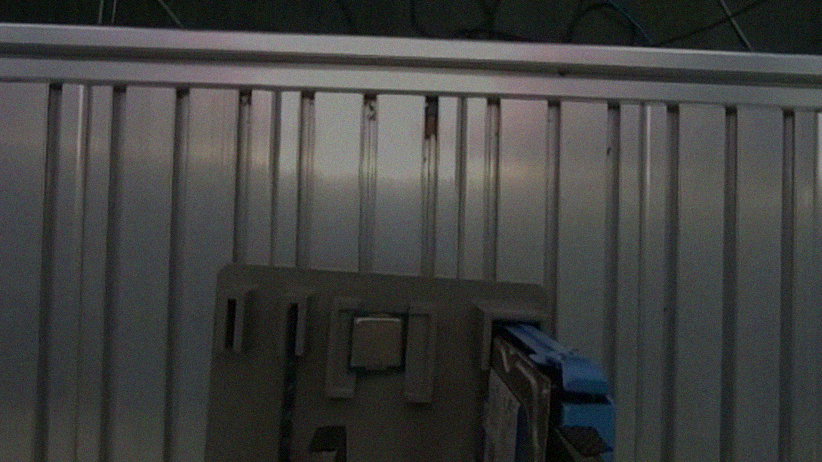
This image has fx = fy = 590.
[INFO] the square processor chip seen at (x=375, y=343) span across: 0.031m
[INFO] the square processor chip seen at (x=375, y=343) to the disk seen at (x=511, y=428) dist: 0.111m
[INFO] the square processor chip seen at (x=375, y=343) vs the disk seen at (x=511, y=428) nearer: The disk
